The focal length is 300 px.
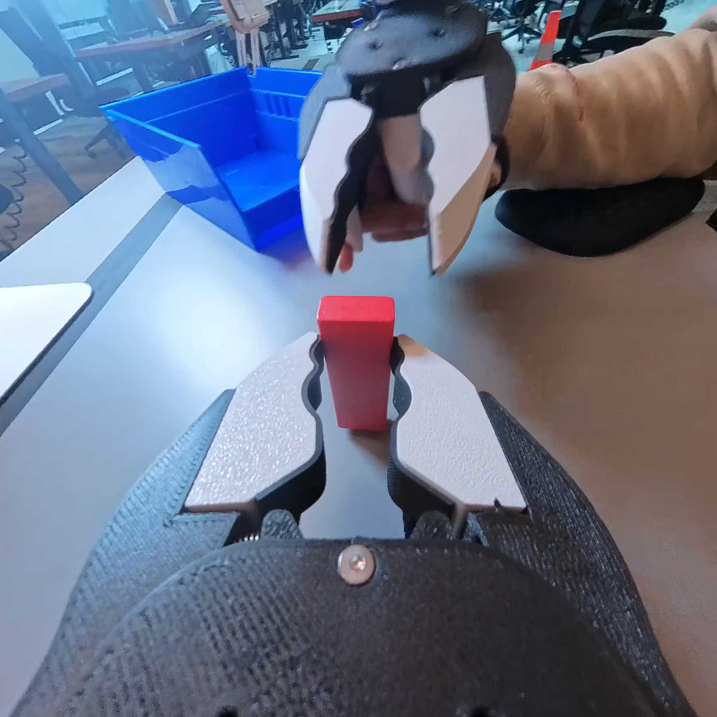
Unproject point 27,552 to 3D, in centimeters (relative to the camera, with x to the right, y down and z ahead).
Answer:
(-17.8, 10.4, 16.2)

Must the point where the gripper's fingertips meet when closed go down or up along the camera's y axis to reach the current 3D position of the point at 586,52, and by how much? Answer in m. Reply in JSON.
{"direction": "up", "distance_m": 2.437}

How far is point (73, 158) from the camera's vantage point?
122.74 inches

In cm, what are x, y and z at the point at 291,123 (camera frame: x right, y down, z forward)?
(-9.7, -34.1, 43.6)

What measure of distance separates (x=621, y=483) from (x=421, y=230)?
0.187 m

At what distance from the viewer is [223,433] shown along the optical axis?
79 mm

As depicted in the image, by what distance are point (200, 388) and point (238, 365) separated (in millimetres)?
31

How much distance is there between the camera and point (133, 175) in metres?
0.507

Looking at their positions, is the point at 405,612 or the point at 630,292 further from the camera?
the point at 630,292

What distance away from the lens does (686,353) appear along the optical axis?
0.636 feet

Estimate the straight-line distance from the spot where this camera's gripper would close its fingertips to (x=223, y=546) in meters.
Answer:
0.102

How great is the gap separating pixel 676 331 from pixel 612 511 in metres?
0.145

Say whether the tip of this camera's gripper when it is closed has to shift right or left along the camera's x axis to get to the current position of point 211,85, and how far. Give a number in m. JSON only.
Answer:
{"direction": "left", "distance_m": 0.209}

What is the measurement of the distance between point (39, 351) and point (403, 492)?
337 mm

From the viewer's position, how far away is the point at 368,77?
0.484 feet

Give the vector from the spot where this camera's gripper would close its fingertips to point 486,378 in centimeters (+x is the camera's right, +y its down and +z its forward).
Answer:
(8.5, 2.2, 5.5)

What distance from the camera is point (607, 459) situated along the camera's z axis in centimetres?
16.1

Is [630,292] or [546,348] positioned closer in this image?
[546,348]

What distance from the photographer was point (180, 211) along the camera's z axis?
0.405 meters

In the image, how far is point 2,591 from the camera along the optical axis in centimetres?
15.2

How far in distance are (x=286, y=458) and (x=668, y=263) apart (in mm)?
338

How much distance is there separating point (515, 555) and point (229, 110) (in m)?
0.615

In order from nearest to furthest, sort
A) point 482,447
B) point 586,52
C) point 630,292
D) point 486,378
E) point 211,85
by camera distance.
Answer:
point 482,447 < point 486,378 < point 630,292 < point 211,85 < point 586,52

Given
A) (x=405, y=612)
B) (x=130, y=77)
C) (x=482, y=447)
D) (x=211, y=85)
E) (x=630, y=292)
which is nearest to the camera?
(x=405, y=612)

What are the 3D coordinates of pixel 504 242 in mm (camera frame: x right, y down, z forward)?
(139, -111, 287)

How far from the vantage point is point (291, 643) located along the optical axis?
0.041 meters

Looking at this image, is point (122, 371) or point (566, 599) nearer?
point (566, 599)
